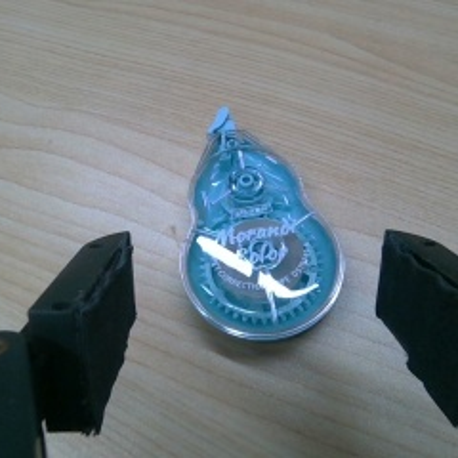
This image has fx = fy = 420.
Q1. the teal correction-tape dispenser, width
[a] 5 cm
[b] 10 cm
A1. a

